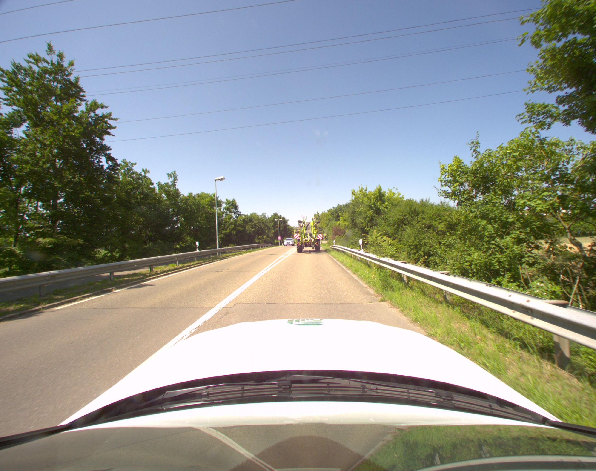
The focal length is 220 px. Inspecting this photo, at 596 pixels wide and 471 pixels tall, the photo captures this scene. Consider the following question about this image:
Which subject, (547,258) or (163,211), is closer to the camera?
(547,258)

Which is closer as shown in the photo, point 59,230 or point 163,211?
point 59,230

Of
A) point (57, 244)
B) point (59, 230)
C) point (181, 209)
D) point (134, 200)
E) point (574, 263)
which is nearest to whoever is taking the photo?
point (574, 263)

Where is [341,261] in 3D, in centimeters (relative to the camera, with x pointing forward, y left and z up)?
(1257, -221, -153)

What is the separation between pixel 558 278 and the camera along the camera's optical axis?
518cm

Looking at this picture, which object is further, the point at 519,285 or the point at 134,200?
the point at 134,200

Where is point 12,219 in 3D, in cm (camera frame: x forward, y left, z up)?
(1011, 1315, 66)

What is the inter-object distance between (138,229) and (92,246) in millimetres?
7474

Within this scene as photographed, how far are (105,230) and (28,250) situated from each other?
3251mm

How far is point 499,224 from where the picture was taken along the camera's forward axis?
558 centimetres

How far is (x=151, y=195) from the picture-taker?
17155 mm

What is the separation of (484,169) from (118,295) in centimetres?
999

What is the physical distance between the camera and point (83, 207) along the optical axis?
12052 millimetres

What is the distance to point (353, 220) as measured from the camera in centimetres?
1872

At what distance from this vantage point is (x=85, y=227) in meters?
12.1

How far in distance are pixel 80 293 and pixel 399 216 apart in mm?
11629

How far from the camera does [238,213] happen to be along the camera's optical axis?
4236 centimetres

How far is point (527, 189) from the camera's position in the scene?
5.51 m

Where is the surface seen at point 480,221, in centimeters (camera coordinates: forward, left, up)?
(557, -447, 32)

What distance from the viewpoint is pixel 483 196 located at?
577 centimetres

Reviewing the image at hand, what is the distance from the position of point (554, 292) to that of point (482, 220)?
2014 millimetres

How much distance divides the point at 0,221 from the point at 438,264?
15740 millimetres

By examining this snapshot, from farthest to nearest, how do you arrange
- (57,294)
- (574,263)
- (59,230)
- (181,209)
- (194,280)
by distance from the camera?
(181,209) → (59,230) → (194,280) → (57,294) → (574,263)
